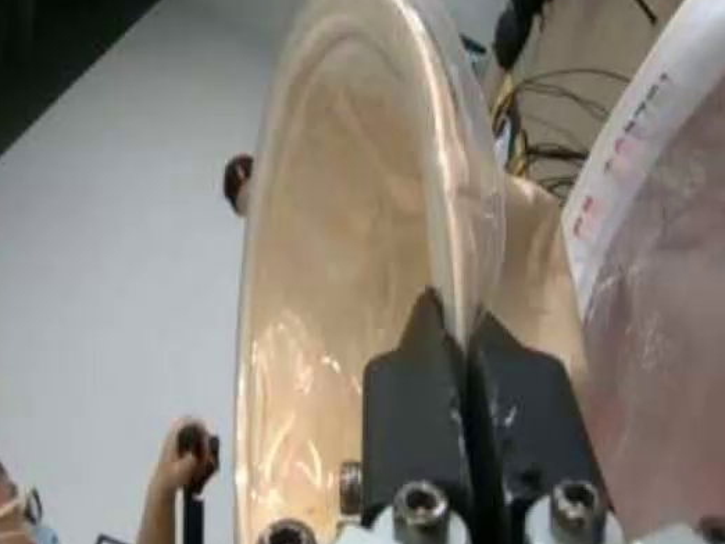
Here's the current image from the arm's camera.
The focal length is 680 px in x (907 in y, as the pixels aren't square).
Query: Which has the lower depth value, the spot at [656, 371] or the bowl at [350, 229]?
Result: I'd say the bowl at [350, 229].
Query: Does the spot at [381, 261] appear closer to the camera than the spot at [10, 332] in this picture?
Result: Yes
Query: depth of the spot at [284, 208]
Result: Estimated at 0.23 m.
Query: Out of the spot at [3, 365] and the spot at [196, 201], which one is the farther away?
Result: The spot at [196, 201], I'd say.
Query: What is the depth value of the spot at [209, 90]?
Result: It's 5.76 m away.
Query: how far away is the spot at [10, 332] from the spot at [381, 261]
Result: approx 4.09 m
Query: Find the distance between the spot at [196, 201] and the bowl at [350, 229].
Result: It's about 4.77 m.
